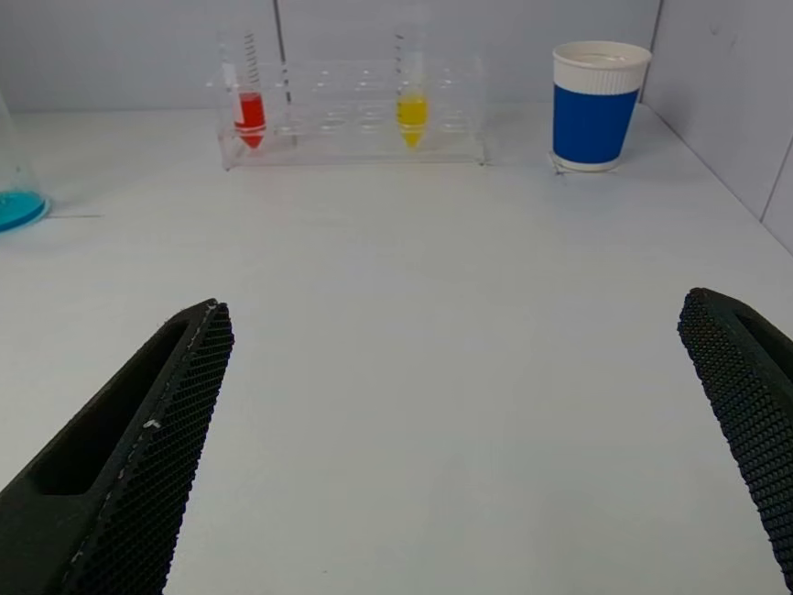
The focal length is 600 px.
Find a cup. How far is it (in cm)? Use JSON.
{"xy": [599, 67], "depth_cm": 45.4}
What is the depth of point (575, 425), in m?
0.28
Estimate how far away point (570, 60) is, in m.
0.47
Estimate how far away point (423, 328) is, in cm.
34.0
